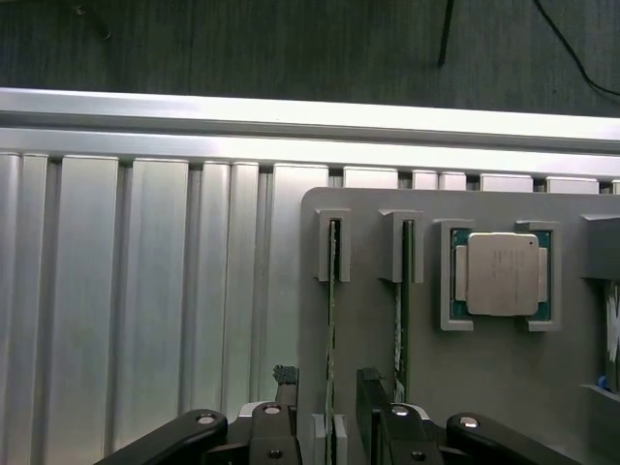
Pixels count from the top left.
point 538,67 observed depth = 1.10 metres
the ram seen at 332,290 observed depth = 0.19 metres
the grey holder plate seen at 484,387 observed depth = 0.21 metres
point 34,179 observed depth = 0.21 metres
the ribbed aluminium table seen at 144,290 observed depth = 0.21 metres
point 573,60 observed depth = 1.11 metres
